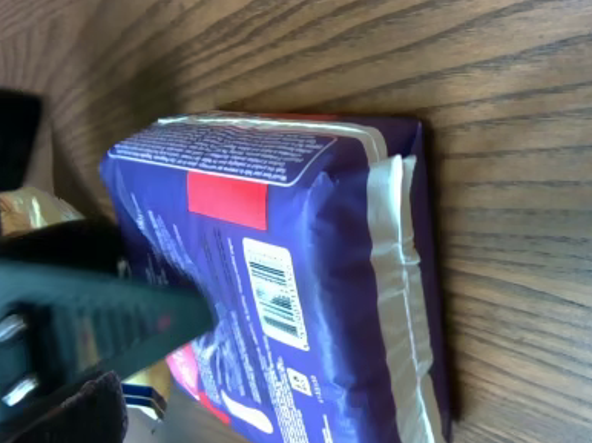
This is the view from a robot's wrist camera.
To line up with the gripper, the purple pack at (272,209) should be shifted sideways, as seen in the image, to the right.
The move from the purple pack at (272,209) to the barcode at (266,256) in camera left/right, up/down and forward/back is 0.003 m to the left, 0.014 m down and 0.008 m forward.
